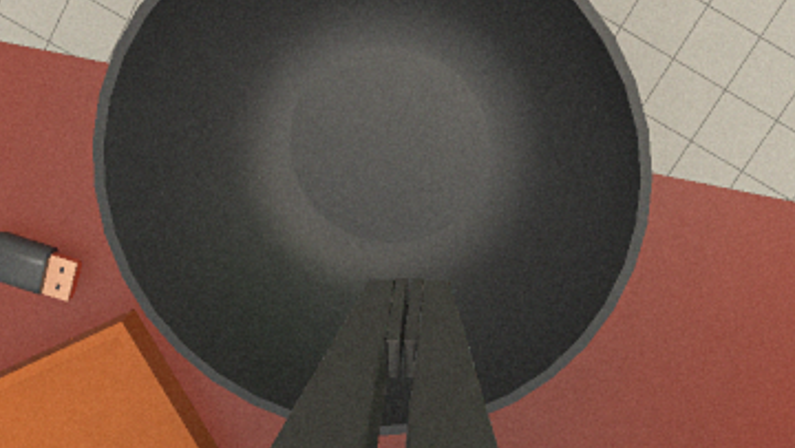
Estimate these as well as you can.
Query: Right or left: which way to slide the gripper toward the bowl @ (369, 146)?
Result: Left
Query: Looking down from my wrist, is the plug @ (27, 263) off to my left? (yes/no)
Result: Yes
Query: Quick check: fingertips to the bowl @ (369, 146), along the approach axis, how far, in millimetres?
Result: 123mm
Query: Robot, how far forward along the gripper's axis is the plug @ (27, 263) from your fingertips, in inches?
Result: 4.5in
